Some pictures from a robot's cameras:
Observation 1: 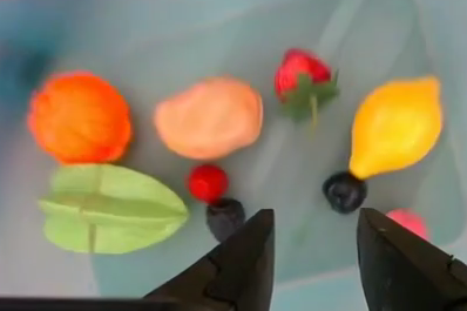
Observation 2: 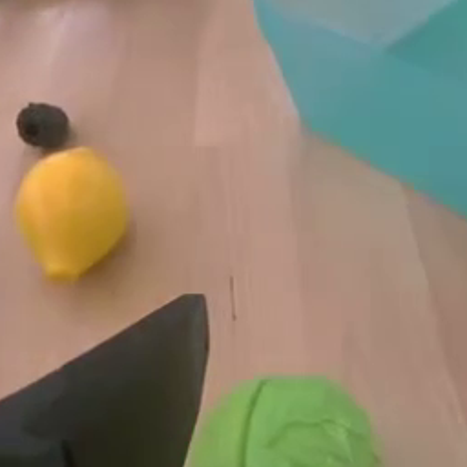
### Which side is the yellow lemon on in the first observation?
Right.

